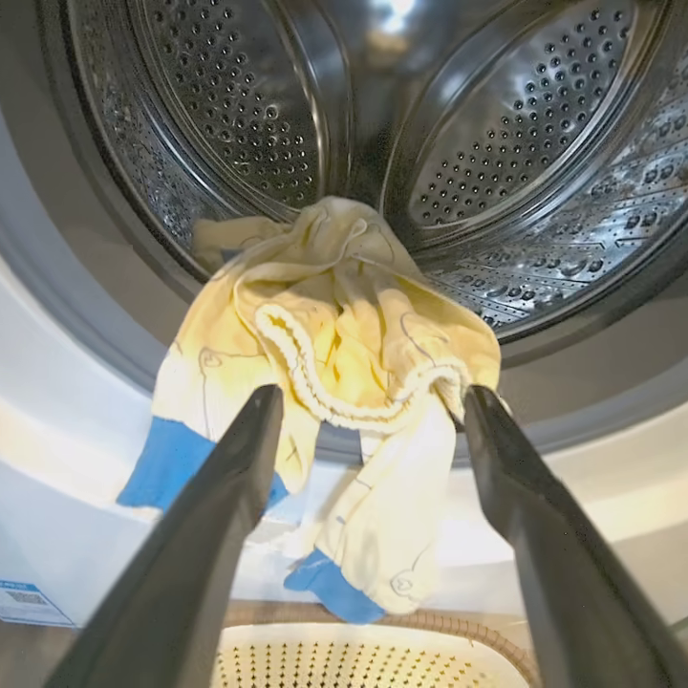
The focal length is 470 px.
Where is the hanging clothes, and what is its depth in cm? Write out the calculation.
Pixel: (340, 325)
Edge pixels: (168, 351), (454, 444)
Size in pixels = √((454 − 168)² + (444 − 351)²) = 301 px
True size ≈ 14.1 cm
Distance from the camera = focal length × true size / size in pixels = 470 × 14.1 / 301 = 22.0 cm
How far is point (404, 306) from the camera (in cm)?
25.5
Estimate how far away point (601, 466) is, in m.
0.263
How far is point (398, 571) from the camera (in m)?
0.248
